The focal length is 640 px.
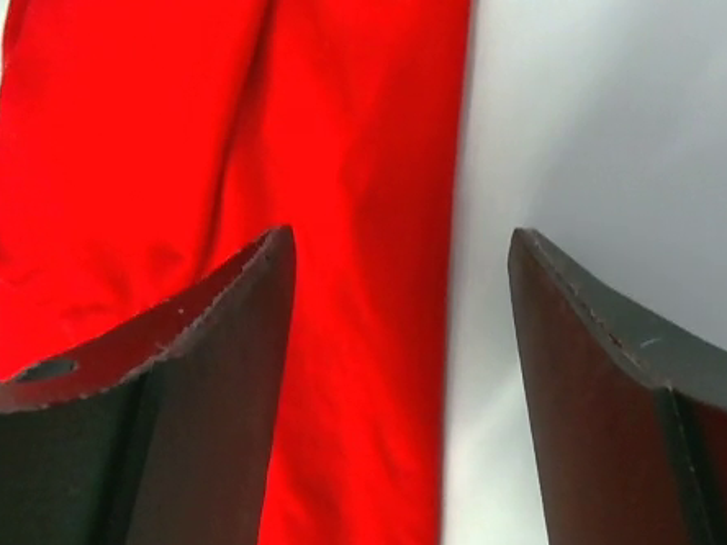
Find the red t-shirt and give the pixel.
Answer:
(295,95)

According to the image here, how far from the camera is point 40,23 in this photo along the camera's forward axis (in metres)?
0.25

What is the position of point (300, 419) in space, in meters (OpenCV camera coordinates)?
(-0.020, 0.043, 0.186)

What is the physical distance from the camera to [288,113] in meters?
0.19

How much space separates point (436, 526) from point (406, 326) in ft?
0.18

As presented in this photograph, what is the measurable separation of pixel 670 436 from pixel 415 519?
119mm

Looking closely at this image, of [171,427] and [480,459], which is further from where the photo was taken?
[480,459]

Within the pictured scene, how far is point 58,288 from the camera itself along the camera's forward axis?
0.830 ft

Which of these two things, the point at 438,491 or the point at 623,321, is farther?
the point at 438,491

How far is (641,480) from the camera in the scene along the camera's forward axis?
74mm

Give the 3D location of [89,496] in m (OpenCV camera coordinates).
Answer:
(-0.031, 0.025, 0.070)

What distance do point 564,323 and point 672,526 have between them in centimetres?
4.1

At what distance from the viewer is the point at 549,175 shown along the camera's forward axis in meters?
0.15

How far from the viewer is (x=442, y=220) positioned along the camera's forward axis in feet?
0.54

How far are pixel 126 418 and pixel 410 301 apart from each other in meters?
0.10

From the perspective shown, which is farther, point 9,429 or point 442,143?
point 442,143

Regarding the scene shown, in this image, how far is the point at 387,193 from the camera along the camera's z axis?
0.559ft

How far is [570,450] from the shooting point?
0.10m
